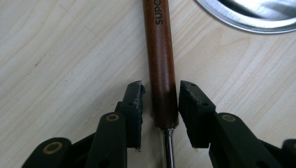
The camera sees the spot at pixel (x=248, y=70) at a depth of 12 cm.
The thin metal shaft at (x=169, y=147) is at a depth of 9 cm.
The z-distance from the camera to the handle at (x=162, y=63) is 9 cm.
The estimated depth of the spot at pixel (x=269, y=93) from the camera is 12 cm.
